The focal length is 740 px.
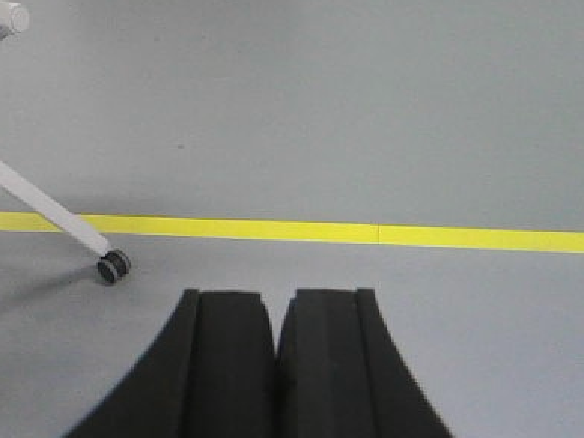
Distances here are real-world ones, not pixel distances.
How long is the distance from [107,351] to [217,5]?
52.23 inches

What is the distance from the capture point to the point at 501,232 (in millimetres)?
1409

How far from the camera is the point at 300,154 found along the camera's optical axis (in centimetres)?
163.2

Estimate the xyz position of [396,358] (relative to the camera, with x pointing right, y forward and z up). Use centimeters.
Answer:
(1.5, 11.0, -2.0)

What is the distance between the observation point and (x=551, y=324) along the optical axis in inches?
48.74

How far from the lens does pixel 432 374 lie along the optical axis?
3.858ft

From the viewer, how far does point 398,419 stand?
0.10 meters

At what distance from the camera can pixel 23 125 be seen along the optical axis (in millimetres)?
1775

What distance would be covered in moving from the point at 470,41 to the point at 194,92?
0.75 metres

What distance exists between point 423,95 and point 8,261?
1.00 metres

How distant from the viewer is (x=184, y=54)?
79.03 inches

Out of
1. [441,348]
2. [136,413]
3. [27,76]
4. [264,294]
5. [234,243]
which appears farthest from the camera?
[27,76]

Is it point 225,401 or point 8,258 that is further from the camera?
point 8,258

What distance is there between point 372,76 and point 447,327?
0.83 m

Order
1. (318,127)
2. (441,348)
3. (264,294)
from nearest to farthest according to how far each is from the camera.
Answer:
1. (441,348)
2. (264,294)
3. (318,127)

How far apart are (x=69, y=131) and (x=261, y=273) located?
2.234 ft

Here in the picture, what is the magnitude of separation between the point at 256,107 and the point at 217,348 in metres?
1.70

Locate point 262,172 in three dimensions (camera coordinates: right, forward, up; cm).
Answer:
(-6.3, 159.0, 10.0)

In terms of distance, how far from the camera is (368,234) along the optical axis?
1.42 m

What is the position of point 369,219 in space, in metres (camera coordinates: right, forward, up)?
(0.150, 1.456, 0.001)

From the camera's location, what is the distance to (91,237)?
4.179ft

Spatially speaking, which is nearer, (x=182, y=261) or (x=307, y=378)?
(x=307, y=378)
